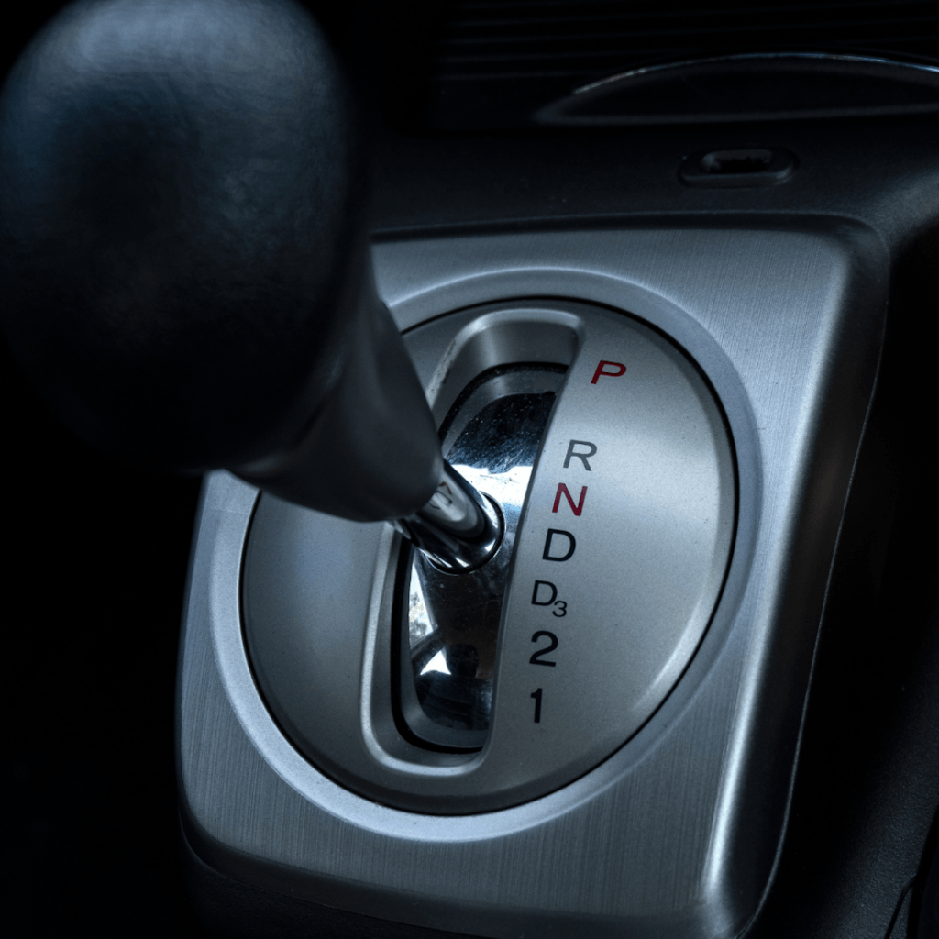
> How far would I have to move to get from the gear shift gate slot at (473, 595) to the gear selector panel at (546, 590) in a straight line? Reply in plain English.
Best guess: 2.8 centimetres.
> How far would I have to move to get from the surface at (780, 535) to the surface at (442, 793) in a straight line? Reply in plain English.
Best guess: 8.8 centimetres.
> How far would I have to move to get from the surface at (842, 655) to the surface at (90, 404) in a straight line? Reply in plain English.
Best guess: 17.3 centimetres.
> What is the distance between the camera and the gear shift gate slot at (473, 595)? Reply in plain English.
Looks like 36.7 centimetres.
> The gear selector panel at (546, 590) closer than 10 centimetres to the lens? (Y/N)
N
